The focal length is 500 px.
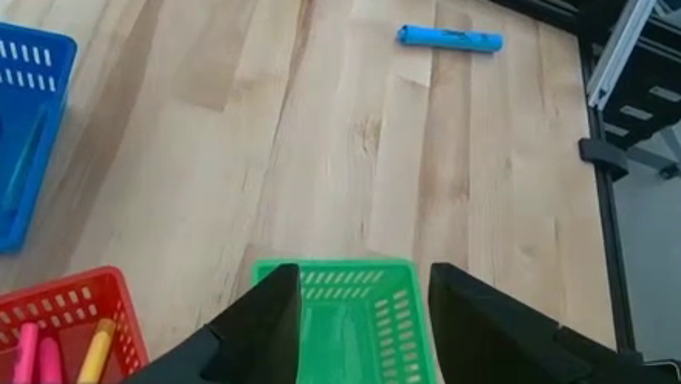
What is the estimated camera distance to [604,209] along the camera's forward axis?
0.517 m

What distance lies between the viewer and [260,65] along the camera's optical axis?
450 mm

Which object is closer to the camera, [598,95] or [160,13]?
[160,13]

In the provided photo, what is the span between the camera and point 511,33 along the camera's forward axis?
59.4 centimetres

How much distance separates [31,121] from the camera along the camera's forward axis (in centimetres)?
35.4

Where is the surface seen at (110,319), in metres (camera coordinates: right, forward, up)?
(-0.143, 0.302, -0.079)

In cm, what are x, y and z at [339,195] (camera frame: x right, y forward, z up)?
(-0.1, 41.8, -0.3)

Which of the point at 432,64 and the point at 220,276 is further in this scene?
the point at 432,64

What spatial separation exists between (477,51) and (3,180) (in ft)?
1.529

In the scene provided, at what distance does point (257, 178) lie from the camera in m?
0.399

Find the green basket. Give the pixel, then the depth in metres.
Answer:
[358, 361], 0.356 metres

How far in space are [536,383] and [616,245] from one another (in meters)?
0.503

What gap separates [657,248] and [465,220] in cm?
168.4

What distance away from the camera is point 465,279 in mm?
97

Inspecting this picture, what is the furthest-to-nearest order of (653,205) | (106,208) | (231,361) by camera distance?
(653,205), (106,208), (231,361)

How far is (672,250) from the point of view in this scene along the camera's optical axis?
181.4 centimetres

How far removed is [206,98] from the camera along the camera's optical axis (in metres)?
0.416

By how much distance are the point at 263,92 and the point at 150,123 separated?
101mm
